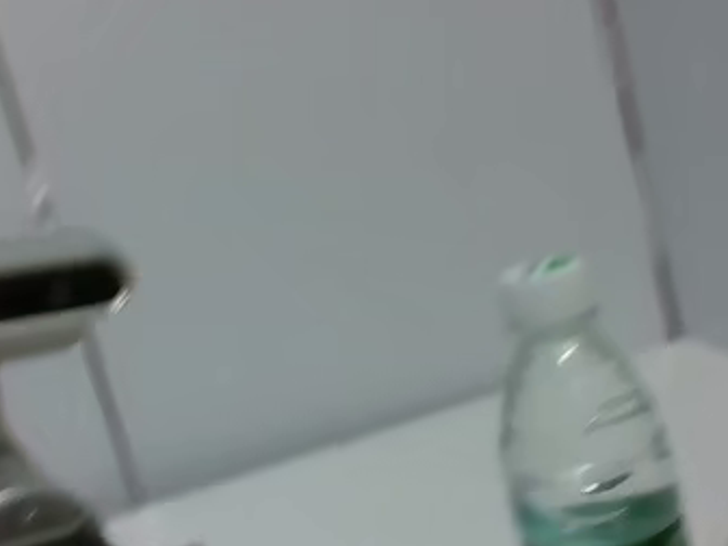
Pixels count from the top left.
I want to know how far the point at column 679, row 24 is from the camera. 83.2 cm
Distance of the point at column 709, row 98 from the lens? 82.6 cm
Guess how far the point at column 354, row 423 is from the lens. 90.9 cm
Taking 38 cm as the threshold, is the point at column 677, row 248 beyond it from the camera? Yes
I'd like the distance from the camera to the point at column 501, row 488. 75.0 cm
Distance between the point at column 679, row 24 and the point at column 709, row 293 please 18.5 cm
